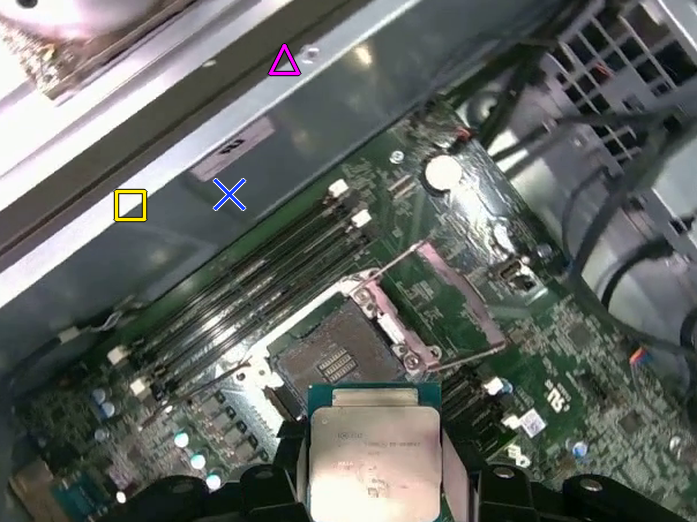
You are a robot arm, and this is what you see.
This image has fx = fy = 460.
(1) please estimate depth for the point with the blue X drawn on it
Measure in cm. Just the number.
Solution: 18.9
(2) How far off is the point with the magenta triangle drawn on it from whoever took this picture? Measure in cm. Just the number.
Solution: 11.5
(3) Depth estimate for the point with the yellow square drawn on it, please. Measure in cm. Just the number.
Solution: 11.3
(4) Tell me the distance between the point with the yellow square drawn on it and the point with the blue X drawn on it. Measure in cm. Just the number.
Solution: 7.8
